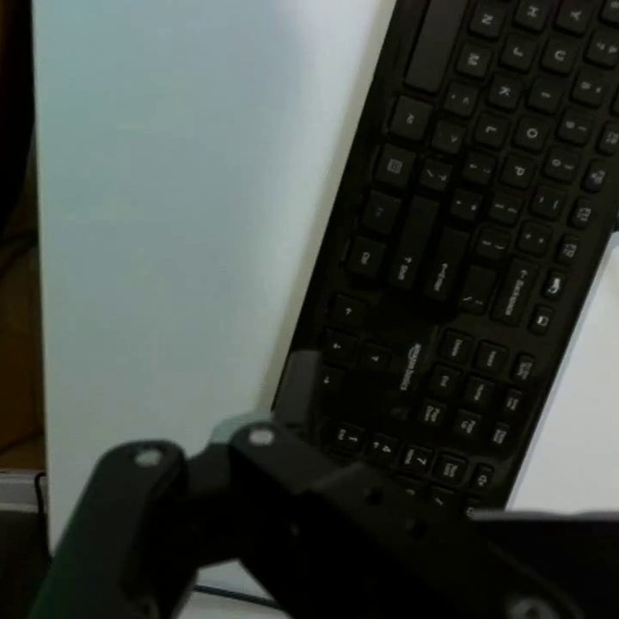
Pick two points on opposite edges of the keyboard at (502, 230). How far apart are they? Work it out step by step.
Actual size ~ 13.7 cm
Endpoints: (344, 171), (597, 266)
Size in pixels = sqrt((597 - 344)**2 + (266 - 171)**2) = 270 px
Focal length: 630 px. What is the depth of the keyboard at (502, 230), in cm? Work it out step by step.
Distance from the camera = focal length * actual size / size in pixels = 630 * 13.7 / 270 = 32.0 cm
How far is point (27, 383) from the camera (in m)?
1.155
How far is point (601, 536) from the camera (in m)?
0.092
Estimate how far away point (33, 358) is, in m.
1.145
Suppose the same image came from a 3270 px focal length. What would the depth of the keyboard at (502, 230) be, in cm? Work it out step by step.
Distance from the camera = focal length * actual size / size in pixels = 3270 * 13.7 / 270 = 165.9 cm
